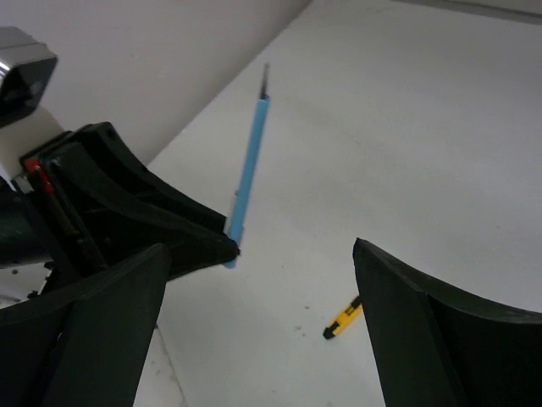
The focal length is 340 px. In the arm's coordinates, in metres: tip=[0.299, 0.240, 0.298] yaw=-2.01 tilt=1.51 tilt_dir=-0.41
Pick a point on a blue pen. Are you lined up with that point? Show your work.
Blue pen: at (234, 229)
Going straight down, the gripper lands at: (390, 361)
Gap right in the image ≈ -0.043 m
Gap up in the image ≈ 0.045 m
Image right, in the arm's axes = (cos(yaw), sin(yaw)) = (cos(-2.01), sin(-2.01)) = (-0.425, -0.905)
Image up, in the arm's axes = (-sin(yaw), cos(yaw)) = (0.905, -0.425)
Move = gap right · image right + gap up · image up = -0.043 · (-0.425, -0.905) + 0.045 · (0.905, -0.425) = (0.059, 0.020) m
Goal = tip + move = (0.299, 0.240) + (0.059, 0.020) = (0.358, 0.260) m
Length of the move = √(0.059² + 0.020²) = 0.062 m
Lined up (within 0.02 m)? 0.062 ≥ 0.02, so no
